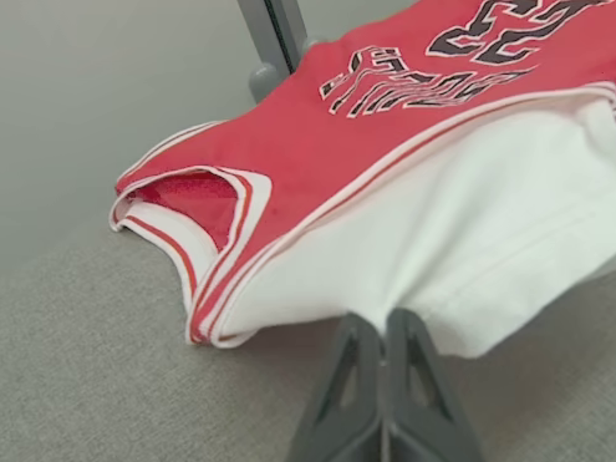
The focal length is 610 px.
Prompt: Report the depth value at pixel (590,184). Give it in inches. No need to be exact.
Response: Approx. 6in.

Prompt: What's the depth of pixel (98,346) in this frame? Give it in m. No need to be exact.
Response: Approx. 0.29m.

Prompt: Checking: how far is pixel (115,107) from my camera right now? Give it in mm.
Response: Approx. 650mm.

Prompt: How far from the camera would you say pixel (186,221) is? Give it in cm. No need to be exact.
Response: Approx. 33cm.

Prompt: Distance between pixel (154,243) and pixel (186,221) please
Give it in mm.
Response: Approx. 20mm.

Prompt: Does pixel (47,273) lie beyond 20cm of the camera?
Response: Yes.

